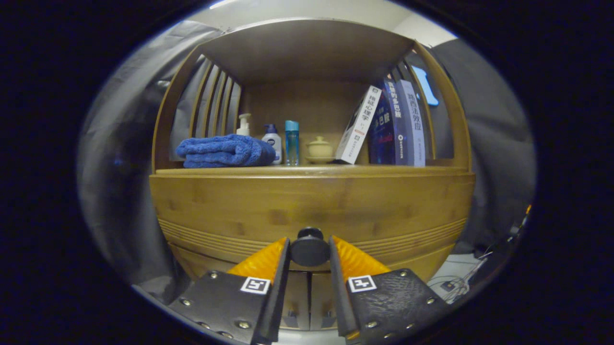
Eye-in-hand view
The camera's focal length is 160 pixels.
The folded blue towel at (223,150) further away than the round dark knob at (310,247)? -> Yes
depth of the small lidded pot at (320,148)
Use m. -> The estimated depth of the small lidded pot at (320,148) from the camera is 0.408 m.
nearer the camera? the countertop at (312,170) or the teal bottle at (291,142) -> For the countertop at (312,170) versus the teal bottle at (291,142), closer to the camera is the countertop.
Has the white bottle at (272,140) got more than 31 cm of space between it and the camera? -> Yes
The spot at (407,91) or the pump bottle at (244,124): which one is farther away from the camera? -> Of the spot at (407,91) and the pump bottle at (244,124), the more distant from the viewpoint is the pump bottle at (244,124).
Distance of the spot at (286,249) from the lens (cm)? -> In this image, the depth of the spot at (286,249) is roughly 11.7 cm.
